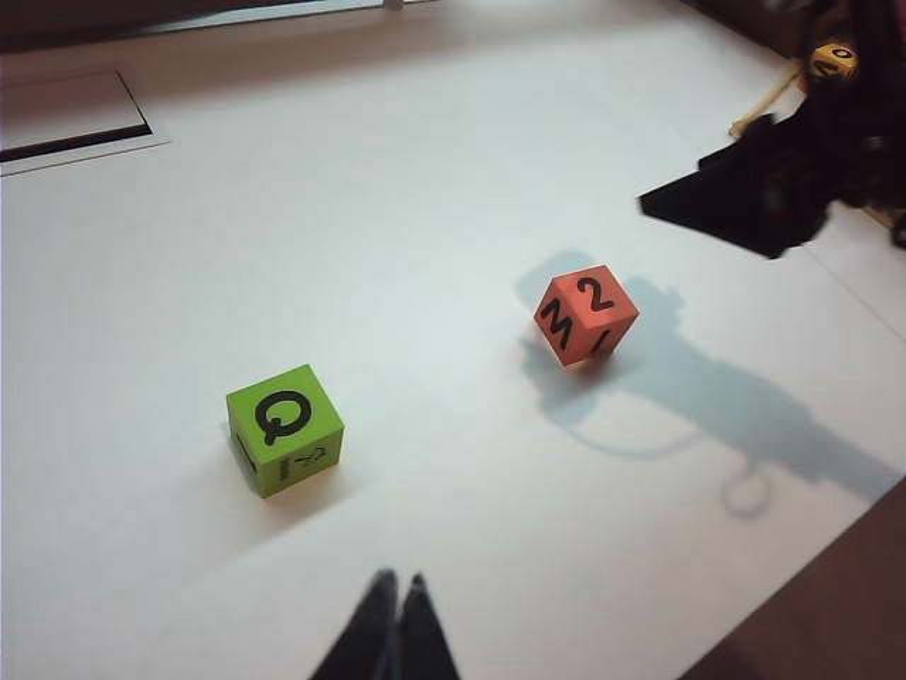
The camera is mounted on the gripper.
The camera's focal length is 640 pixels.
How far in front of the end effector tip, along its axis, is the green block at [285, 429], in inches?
Something like 9.3 in.
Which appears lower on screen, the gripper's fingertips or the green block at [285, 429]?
In the picture, the gripper's fingertips appear lower than the green block at [285, 429].
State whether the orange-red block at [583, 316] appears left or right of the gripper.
The answer is right.
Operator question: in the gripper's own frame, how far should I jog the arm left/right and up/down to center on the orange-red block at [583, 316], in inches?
The gripper should go 3.7 in to the right and 5.3 in down.
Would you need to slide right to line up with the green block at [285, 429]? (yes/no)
no
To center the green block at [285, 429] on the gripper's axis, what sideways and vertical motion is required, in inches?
Aligning the claw with the green block at [285, 429] in the gripper's own frame takes 3.8 in to the left and 5.7 in down.
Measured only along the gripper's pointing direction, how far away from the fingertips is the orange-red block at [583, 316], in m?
About 0.359 m along the axis.
